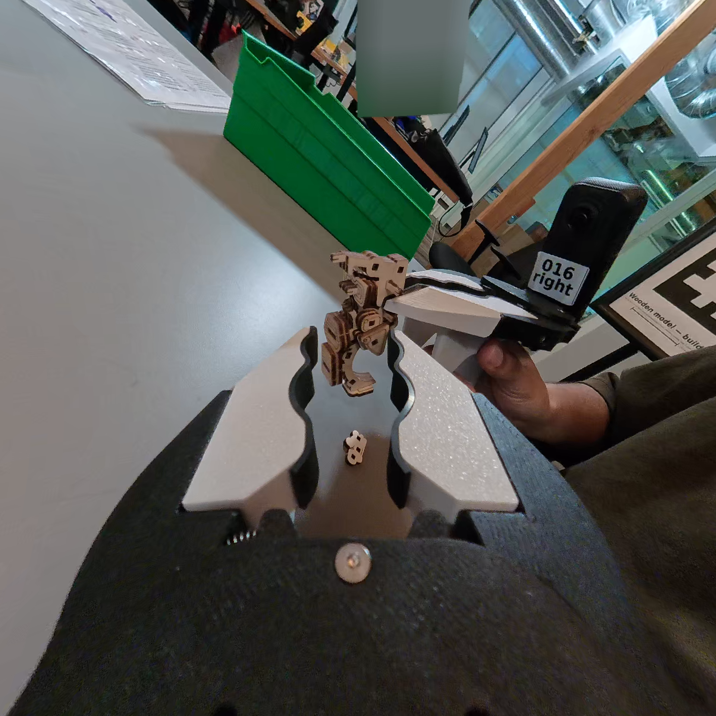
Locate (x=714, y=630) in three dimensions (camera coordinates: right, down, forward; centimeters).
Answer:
(19.7, 15.0, 16.6)

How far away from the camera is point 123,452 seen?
12.9 centimetres

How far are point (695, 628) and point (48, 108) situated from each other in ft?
1.758

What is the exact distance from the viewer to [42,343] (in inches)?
5.26

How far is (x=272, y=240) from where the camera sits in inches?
12.15

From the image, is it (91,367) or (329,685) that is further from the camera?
(91,367)

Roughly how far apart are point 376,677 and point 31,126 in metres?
0.334

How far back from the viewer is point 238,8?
1.979m

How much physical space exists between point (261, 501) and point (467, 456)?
0.048 metres

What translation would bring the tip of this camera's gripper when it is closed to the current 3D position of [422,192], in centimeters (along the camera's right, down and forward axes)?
(11.3, -27.4, 37.1)

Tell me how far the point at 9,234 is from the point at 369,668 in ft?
0.766

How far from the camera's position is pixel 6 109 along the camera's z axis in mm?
194

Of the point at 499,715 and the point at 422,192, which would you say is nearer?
the point at 499,715

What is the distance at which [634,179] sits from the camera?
161.99 inches

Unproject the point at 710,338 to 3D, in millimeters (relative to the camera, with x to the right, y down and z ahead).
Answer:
(616, -35, 525)

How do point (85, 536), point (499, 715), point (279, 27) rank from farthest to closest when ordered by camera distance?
point (279, 27), point (85, 536), point (499, 715)

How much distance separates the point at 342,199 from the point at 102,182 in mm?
246

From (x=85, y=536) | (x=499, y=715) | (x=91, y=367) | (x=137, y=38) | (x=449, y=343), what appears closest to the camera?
(x=499, y=715)

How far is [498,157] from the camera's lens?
470.7 cm

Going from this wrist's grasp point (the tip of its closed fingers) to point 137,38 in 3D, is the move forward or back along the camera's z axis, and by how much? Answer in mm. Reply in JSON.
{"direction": "forward", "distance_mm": 234}

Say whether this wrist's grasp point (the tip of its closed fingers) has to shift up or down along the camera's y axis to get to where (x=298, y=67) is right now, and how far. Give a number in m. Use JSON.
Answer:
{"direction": "up", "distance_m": 0.401}

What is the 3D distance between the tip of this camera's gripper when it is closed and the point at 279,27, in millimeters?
3341

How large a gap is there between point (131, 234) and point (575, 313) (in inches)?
12.69

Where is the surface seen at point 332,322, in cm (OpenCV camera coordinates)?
(-1.3, -1.8, 15.0)

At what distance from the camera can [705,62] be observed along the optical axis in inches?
95.78

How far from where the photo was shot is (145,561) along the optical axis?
5.4 cm
